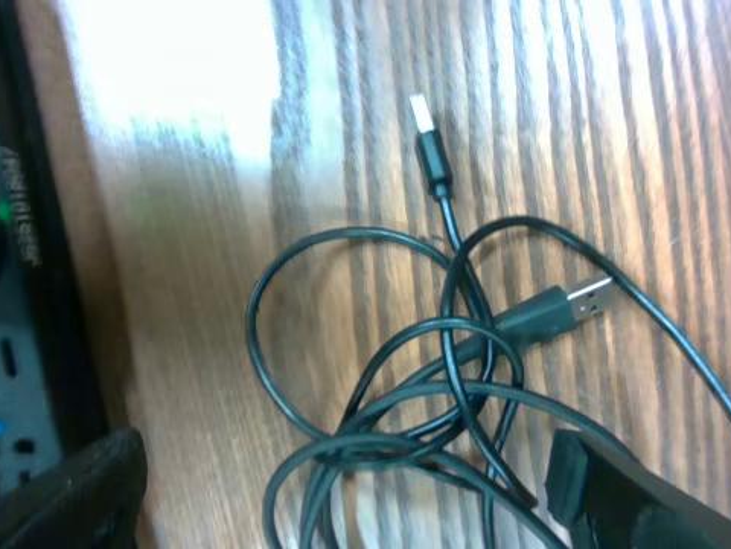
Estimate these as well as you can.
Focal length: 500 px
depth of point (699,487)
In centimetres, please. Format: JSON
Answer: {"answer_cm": 15.1}
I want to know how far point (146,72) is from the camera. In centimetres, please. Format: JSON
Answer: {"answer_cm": 18.6}
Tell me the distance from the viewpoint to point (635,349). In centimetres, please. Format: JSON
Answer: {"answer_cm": 15.2}
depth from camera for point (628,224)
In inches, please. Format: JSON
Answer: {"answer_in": 5.9}
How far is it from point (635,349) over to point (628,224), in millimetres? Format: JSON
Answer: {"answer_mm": 38}
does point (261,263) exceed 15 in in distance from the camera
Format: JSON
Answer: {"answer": false}
